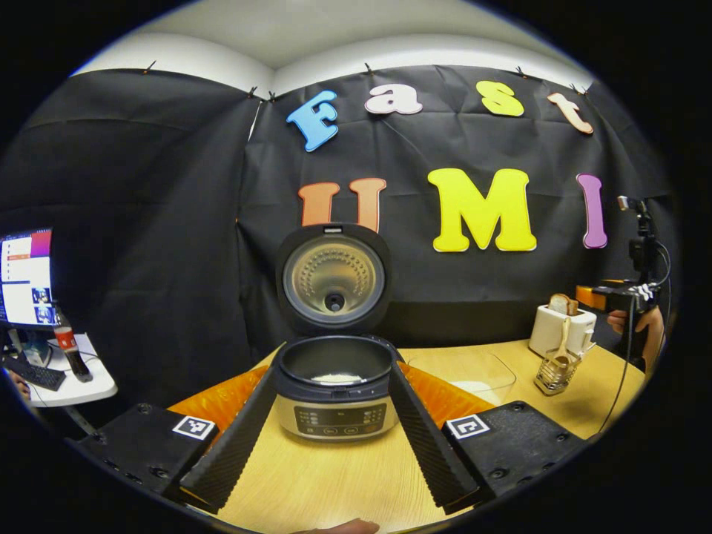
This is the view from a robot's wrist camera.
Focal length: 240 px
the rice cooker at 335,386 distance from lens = 10.2 inches
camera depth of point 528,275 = 22.9 inches
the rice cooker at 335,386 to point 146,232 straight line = 31.0 inches
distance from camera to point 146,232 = 21.3 inches
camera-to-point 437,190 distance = 25.6 inches
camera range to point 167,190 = 23.1 inches
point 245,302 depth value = 32.0 inches
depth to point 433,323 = 27.3 inches
